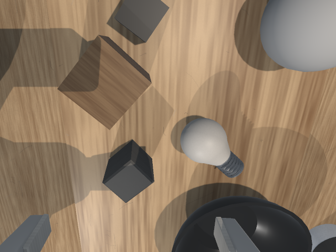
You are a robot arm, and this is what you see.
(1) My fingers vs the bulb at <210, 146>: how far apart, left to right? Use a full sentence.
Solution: Lining my fingers up with the bulb at <210, 146> takes a sideways move of 4.8 cm to the right.
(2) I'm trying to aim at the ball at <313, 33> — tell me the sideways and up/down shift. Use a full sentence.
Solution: To aim the arm at the ball at <313, 33>, jog it 8.6 cm to the right and 7.1 cm up.
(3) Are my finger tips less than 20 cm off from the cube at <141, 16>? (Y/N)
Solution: Y
